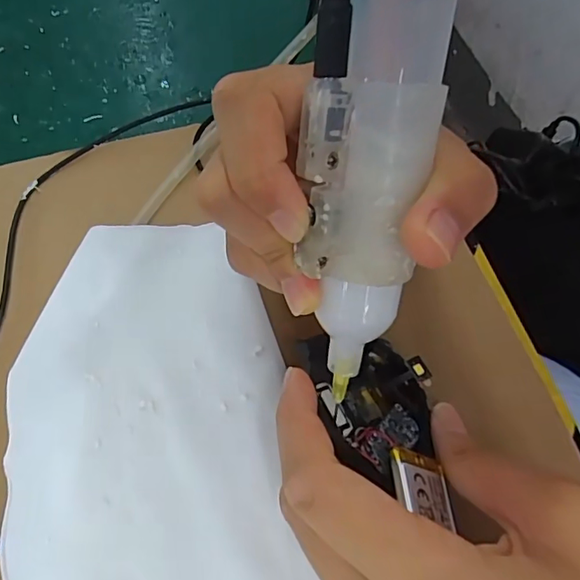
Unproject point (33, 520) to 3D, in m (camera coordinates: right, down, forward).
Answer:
(-0.093, 0.081, 0.175)

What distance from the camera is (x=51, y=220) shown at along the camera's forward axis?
8.83 inches

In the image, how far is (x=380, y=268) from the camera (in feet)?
0.47

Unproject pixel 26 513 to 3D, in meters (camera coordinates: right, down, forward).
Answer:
(-0.096, 0.079, 0.175)

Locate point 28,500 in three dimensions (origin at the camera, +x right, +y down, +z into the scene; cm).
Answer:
(-9.6, 7.5, 17.7)

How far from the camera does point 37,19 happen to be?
273 millimetres

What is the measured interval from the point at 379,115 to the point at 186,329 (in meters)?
0.12

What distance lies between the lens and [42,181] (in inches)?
8.96

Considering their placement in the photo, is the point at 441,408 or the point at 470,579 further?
the point at 441,408

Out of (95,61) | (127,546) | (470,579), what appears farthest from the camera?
(95,61)

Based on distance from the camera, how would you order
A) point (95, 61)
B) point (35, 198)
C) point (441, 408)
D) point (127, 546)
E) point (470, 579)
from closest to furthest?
1. point (470, 579)
2. point (127, 546)
3. point (441, 408)
4. point (35, 198)
5. point (95, 61)

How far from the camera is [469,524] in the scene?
0.565 ft

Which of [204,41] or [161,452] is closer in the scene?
[161,452]

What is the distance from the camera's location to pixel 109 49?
26.8 centimetres

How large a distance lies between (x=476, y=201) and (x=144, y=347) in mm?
136

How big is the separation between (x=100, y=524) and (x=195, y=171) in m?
0.16

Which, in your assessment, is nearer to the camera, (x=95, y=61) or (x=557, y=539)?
(x=557, y=539)

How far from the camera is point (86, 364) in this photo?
19.6 centimetres

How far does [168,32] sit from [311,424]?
24.9cm

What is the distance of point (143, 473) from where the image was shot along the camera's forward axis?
191 millimetres

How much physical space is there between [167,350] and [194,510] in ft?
0.19

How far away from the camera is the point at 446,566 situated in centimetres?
13.5
